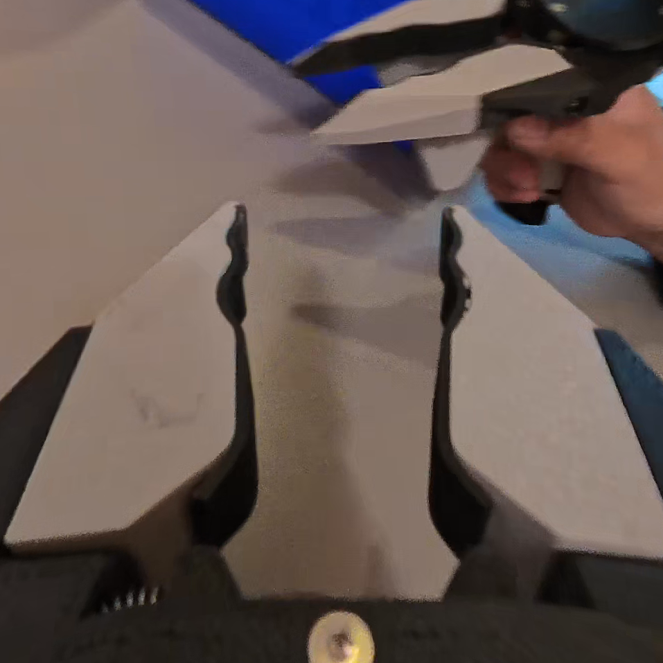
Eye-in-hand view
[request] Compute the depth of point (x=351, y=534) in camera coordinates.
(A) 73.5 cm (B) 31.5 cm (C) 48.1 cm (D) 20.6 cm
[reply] D
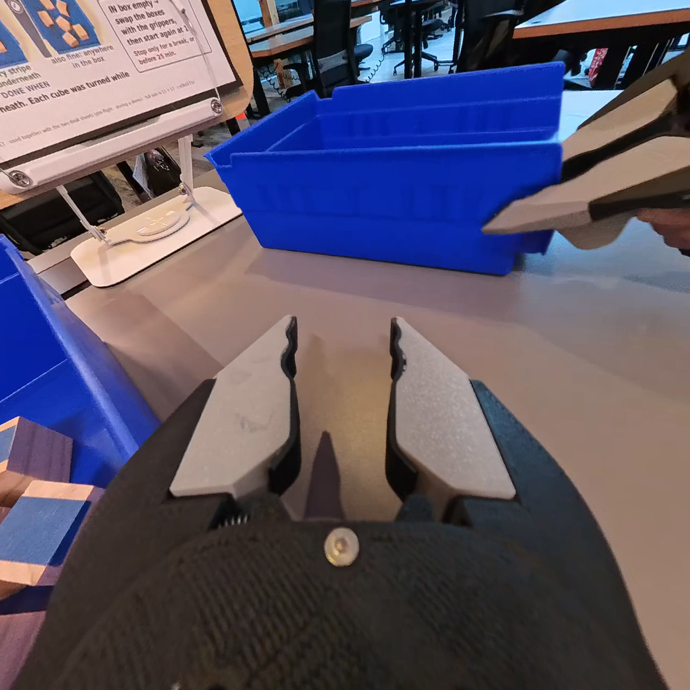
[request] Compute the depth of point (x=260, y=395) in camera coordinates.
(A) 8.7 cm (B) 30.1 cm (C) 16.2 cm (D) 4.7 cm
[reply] A
